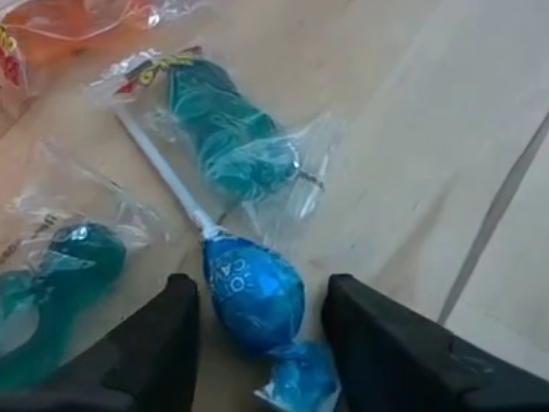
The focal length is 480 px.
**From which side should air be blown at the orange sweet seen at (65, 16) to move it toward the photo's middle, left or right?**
Left

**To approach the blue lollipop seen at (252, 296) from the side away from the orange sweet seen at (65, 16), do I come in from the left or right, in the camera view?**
Right

